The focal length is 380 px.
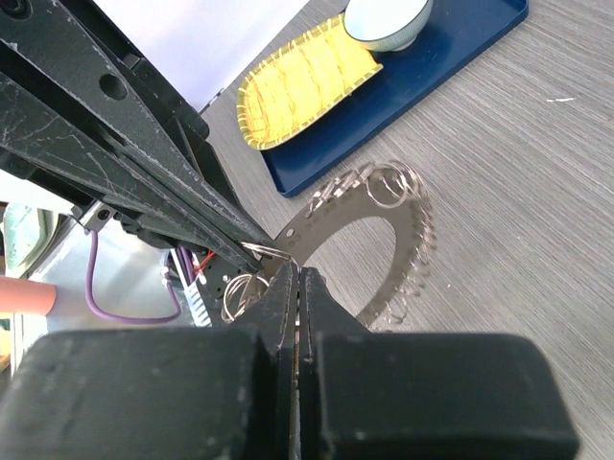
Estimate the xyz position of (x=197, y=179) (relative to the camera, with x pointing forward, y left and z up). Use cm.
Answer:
(13.6, 4.0, 1.8)

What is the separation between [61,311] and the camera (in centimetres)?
70.9

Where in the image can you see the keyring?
(336, 218)

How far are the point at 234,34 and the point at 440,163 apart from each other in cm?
45.2

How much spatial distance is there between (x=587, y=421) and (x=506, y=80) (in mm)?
328

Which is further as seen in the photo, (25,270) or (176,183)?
(25,270)

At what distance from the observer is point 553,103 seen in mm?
367

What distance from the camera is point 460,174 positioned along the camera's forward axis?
394 millimetres

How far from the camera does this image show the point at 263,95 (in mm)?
569

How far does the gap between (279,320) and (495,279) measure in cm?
31.5

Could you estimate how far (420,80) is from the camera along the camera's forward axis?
45.2 centimetres

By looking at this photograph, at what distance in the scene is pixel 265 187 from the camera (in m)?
0.534

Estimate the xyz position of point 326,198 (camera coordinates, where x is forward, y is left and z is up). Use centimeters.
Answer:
(16.0, -0.8, 1.3)

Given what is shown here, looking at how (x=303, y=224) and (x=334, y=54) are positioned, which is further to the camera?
(x=334, y=54)

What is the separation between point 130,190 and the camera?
132 millimetres

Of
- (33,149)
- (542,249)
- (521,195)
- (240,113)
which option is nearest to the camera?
(33,149)

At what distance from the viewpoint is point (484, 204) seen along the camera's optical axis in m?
0.373

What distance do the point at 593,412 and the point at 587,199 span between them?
174 mm
